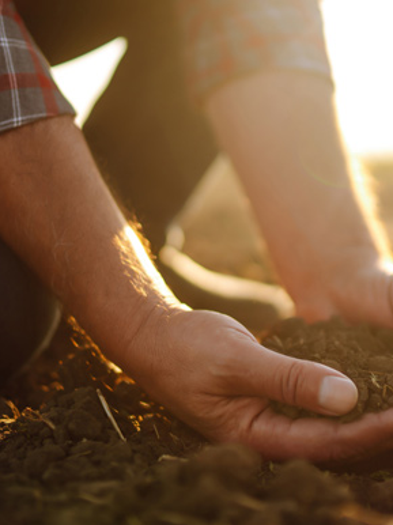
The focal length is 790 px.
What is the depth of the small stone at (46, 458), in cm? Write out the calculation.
Edges: (25, 471), (59, 445)
Physical size ≈ 2.0 cm
Size in the image = √((59 - 25)² + (471 - 445)²) = 43 px
Distance from the camera = focal length × physical size / size in the image = 790 × 2.0 / 43 = 36.7 cm
